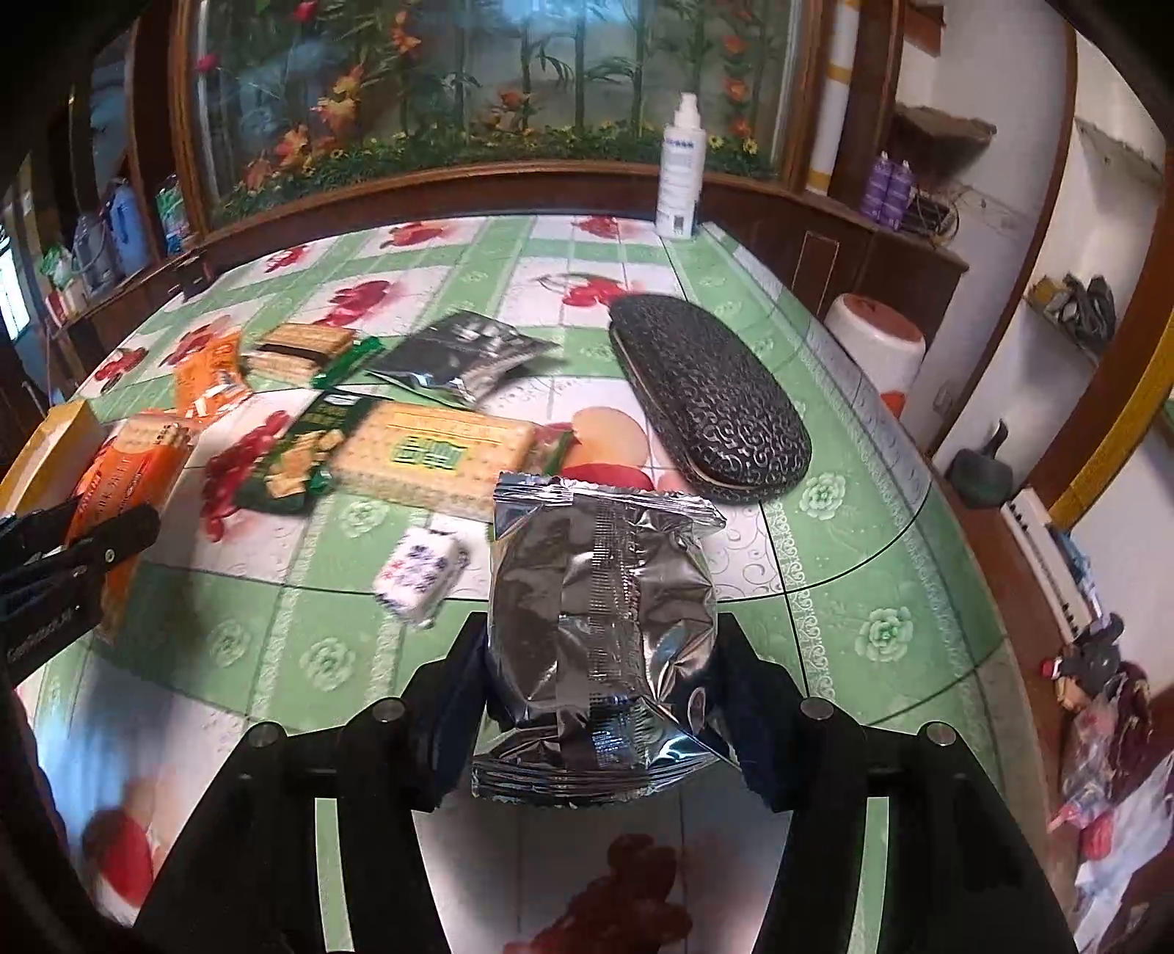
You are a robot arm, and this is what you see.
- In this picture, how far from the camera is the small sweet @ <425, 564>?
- 0.147 meters
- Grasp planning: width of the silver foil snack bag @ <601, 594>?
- 0.050 meters
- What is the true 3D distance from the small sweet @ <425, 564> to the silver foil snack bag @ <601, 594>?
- 0.075 meters
